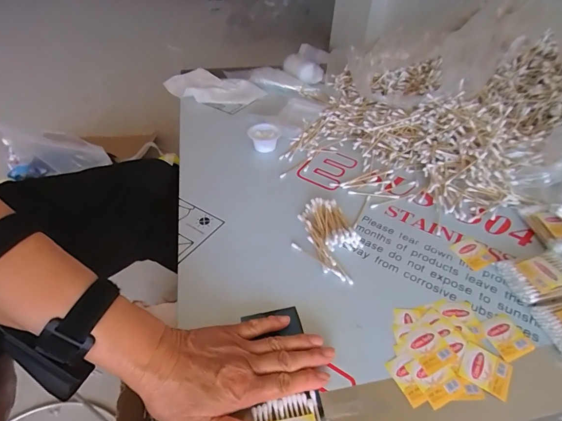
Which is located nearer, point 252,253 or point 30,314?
point 30,314

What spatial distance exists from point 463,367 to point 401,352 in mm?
58

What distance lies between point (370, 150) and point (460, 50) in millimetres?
319

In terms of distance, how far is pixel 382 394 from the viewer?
313 millimetres

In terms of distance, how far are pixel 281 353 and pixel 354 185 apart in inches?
11.03

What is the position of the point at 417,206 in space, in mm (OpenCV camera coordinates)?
(192, -6, 492)

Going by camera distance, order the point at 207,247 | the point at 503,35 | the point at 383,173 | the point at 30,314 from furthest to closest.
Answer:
1. the point at 503,35
2. the point at 383,173
3. the point at 207,247
4. the point at 30,314

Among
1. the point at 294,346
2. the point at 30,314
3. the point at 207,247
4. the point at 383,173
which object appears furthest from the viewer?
the point at 383,173

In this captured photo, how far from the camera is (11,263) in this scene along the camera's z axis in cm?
25.5

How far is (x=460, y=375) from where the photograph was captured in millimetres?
325

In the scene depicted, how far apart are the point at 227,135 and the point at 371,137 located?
244 mm

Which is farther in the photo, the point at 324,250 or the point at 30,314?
the point at 324,250

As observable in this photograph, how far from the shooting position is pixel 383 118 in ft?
1.87

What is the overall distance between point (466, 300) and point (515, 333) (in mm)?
54

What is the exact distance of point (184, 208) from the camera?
19.02 inches

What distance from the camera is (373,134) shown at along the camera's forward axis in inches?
22.44

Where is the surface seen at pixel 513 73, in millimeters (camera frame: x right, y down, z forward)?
(410, -241, 616)

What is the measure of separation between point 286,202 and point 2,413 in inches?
14.67

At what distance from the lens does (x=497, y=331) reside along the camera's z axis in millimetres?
355

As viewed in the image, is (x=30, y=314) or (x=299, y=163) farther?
(x=299, y=163)

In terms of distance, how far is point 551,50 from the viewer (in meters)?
0.59

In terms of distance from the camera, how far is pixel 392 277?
1.340 feet

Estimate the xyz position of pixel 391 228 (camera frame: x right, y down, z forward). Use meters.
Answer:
(0.146, 0.024, 0.459)
